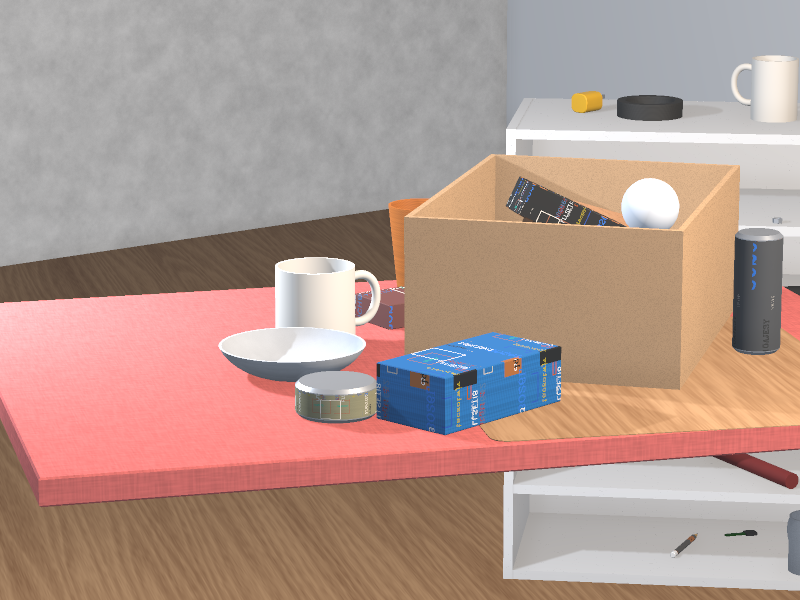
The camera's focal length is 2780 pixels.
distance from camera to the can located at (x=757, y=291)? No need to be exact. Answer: ~304 centimetres
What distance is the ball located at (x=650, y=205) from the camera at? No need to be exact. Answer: ~317 centimetres
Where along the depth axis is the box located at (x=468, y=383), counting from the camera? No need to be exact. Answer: ~276 centimetres
